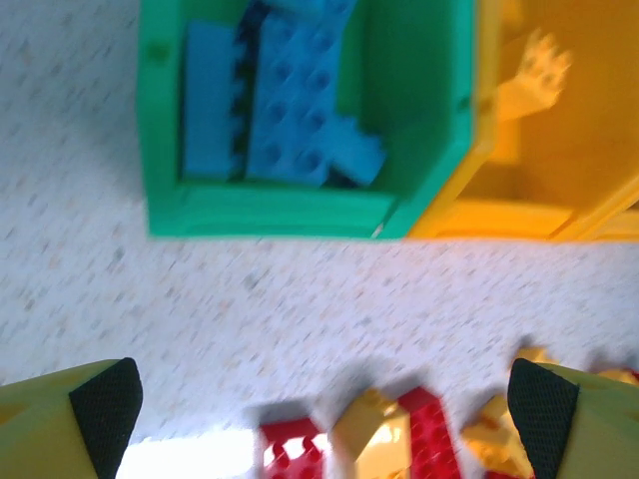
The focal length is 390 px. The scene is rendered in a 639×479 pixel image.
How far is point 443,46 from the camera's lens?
0.513ft

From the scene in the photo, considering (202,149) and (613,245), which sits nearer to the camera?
(202,149)

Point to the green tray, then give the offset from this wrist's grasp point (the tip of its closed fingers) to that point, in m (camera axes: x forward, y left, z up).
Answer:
(270, 210), offset (0.073, 0.022, 0.047)

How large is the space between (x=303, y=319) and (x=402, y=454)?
8.8 centimetres

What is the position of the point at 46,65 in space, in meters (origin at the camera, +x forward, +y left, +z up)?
(0.168, 0.119, 0.076)

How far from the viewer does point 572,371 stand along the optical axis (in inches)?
3.27

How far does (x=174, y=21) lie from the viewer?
0.375 feet

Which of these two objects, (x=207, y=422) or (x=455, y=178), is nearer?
(x=455, y=178)

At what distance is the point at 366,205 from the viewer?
177mm

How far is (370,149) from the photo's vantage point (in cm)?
18.7

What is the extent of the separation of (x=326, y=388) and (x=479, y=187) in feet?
0.519

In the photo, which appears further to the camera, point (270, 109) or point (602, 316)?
point (602, 316)

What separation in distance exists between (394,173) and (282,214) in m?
0.058

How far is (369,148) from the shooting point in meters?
0.186

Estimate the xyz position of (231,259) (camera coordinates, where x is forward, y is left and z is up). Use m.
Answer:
(0.199, 0.045, -0.011)

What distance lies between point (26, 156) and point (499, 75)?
24.5 cm

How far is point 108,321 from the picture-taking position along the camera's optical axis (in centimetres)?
17.9

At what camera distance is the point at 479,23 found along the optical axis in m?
0.153
